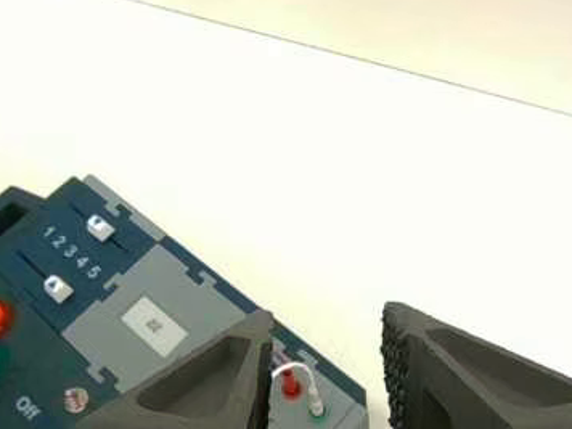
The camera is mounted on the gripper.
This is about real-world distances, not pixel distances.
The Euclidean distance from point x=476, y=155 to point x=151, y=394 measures 58 cm.
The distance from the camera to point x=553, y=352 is 53 cm.
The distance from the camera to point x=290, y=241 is 61 cm.
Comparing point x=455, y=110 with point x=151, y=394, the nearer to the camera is point x=151, y=394.
